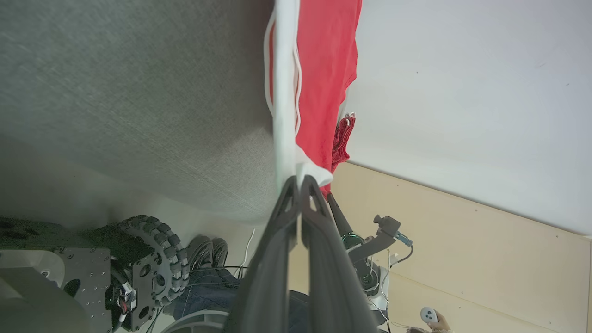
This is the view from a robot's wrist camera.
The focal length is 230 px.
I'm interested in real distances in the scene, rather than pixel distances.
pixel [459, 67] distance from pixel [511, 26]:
5.8 in
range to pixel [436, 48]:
26.0 in
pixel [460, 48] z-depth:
25.1 in
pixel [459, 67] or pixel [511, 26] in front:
pixel [511, 26]
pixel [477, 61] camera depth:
25.4 in
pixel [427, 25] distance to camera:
24.0 in
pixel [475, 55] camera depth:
25.0 in
